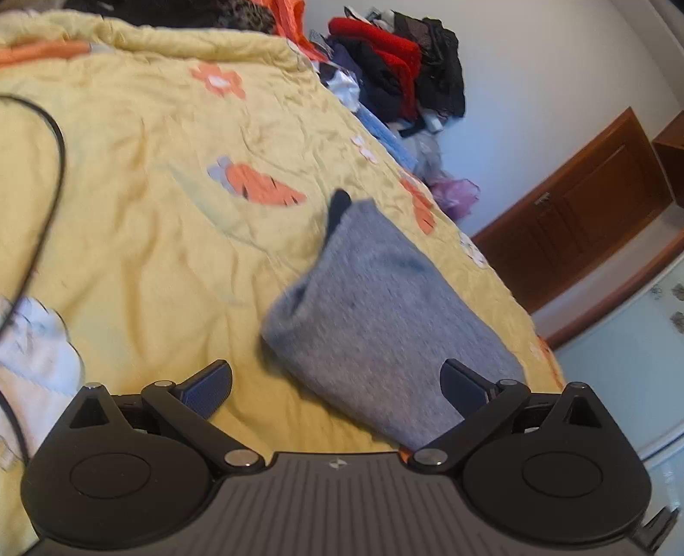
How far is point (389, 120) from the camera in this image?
155.7cm

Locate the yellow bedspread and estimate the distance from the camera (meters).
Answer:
(148,214), 0.165 meters

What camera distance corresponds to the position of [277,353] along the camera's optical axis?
0.570 feet

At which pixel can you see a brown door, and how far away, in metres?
(579, 205), 1.937 metres

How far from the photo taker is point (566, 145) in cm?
180.1

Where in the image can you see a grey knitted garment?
(385, 309)

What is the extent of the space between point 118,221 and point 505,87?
243.3cm

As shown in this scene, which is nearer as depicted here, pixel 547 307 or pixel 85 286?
pixel 85 286

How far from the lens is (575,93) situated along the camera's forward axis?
62.35 inches

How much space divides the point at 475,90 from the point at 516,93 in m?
0.304

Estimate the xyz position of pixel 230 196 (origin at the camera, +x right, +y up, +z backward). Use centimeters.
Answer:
(-8.3, 6.1, -22.8)

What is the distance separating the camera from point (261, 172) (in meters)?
0.280

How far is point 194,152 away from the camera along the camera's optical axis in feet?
0.744

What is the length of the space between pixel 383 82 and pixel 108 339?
63.33 inches

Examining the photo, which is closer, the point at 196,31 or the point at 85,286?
the point at 85,286

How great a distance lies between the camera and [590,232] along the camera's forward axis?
1997mm

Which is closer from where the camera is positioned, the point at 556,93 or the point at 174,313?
the point at 174,313

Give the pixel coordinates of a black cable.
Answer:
(62, 159)

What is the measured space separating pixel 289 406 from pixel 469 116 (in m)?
2.344

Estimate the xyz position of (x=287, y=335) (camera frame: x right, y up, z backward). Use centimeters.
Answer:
(-3.1, -3.2, -18.0)

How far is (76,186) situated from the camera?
0.441 feet
